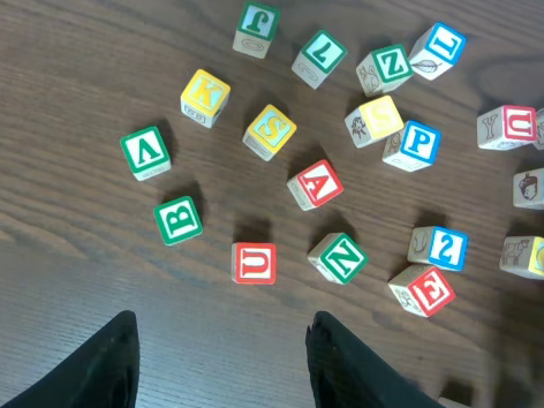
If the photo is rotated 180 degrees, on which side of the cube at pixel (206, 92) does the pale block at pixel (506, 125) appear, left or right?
left
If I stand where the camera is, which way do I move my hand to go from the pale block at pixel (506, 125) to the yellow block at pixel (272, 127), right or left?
left
